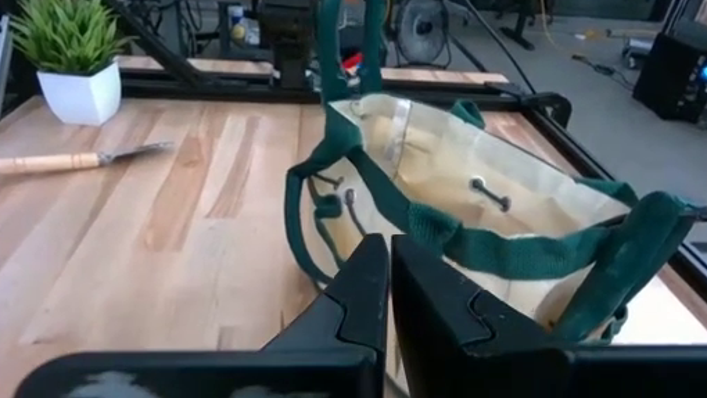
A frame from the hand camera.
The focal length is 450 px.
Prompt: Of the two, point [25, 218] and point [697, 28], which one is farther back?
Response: point [697, 28]

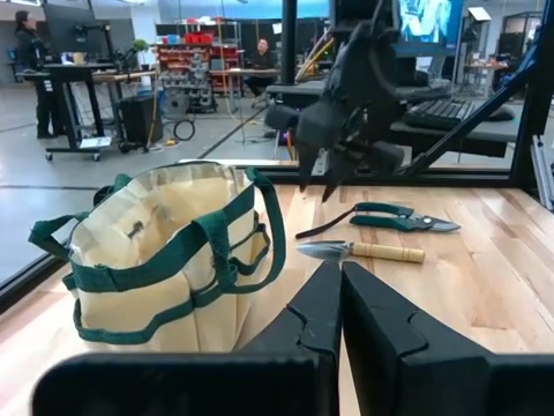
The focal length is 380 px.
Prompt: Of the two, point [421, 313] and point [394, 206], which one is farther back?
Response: point [394, 206]

